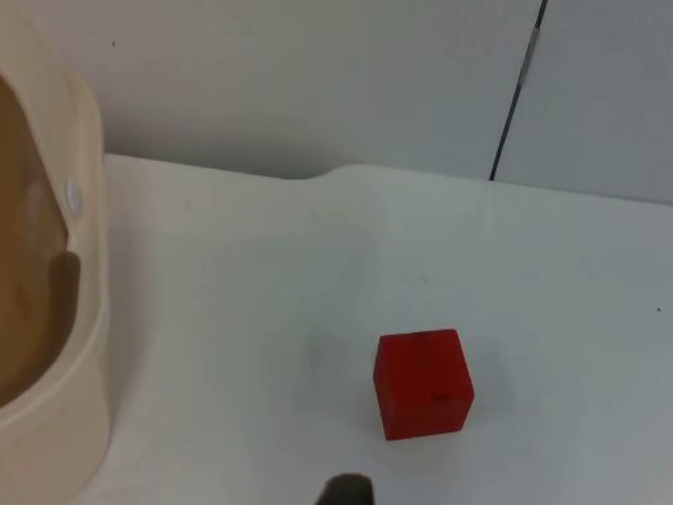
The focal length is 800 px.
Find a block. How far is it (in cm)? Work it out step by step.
Position in the image: (424, 384)
Endpoints: (416, 333), (431, 436)
Size in pixels = sqrt((431 - 416)^2 + (436 - 333)^2) = 104 px
True size: about 6.7 cm
Depth = focal length * true size / size in pixels = 800 * 6.7 / 104 = 51.5 cm
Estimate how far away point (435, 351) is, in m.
0.49
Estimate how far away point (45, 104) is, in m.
0.38
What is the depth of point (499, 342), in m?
0.56
